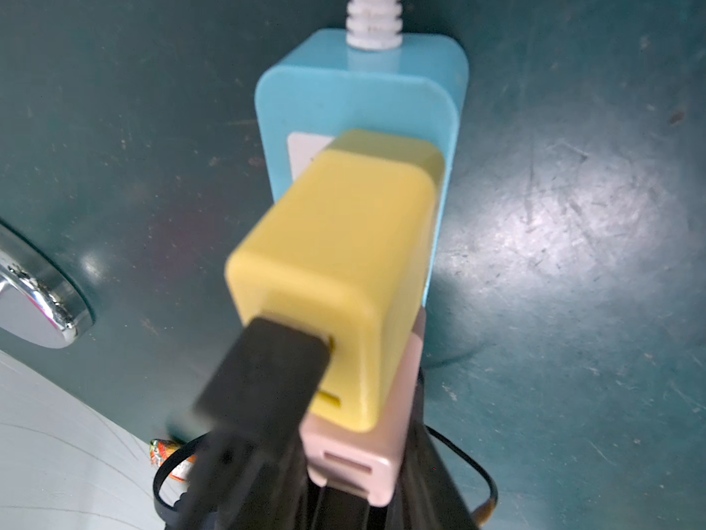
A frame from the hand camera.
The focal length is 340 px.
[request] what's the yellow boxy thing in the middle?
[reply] it's a yellow charging adapter with a black connector plugged into it.
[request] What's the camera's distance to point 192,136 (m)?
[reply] 0.134 meters
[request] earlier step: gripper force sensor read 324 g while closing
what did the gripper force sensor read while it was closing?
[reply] it read 324 g.
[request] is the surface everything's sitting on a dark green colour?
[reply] yes, the surface is dark green.
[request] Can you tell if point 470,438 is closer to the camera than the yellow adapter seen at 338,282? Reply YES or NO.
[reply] NO
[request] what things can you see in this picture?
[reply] yellow adapter, pink adapter, light-blue power strip, black cables, shiny round metal object
